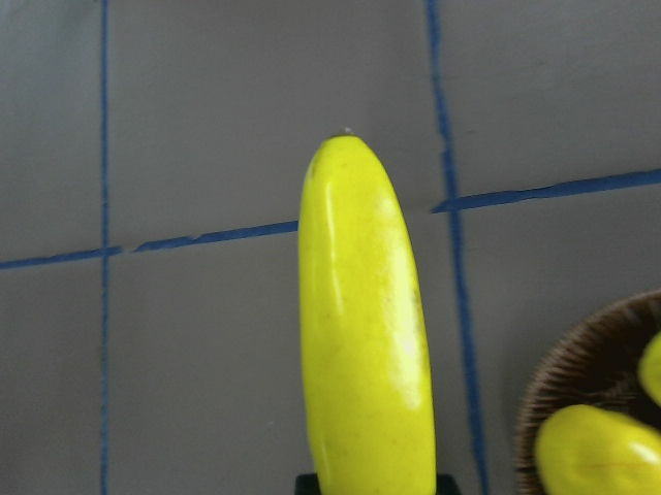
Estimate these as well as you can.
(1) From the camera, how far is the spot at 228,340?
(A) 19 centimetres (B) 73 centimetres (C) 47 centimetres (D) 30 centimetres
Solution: (C) 47 centimetres
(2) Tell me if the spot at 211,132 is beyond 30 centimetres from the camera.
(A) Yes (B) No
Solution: (A) Yes
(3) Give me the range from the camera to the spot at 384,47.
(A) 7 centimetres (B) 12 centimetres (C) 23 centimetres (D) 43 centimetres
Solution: (D) 43 centimetres
